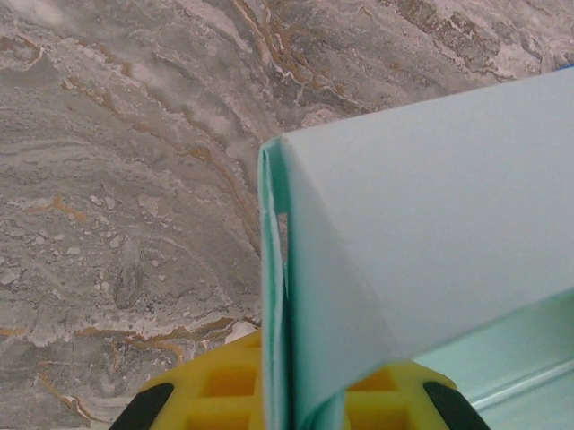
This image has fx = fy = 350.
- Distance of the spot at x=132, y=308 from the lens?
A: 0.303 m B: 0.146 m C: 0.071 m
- B: 0.146 m
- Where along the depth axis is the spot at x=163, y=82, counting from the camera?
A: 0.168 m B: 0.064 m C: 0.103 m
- A: 0.168 m
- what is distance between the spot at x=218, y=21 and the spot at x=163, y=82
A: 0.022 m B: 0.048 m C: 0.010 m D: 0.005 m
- B: 0.048 m
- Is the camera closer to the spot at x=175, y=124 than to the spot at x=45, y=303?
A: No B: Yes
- A: No
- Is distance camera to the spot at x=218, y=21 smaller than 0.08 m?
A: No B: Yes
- A: No
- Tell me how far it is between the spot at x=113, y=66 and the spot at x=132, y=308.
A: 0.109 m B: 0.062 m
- A: 0.109 m
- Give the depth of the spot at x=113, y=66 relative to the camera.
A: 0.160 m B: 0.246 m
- A: 0.160 m
